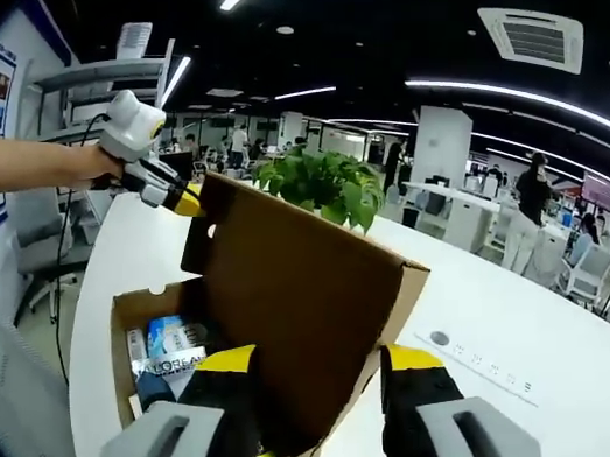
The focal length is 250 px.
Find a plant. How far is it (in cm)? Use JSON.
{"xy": [329, 181], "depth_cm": 60.2}
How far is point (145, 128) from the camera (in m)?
0.21
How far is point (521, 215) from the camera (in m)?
1.84
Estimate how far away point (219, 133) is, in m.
5.72
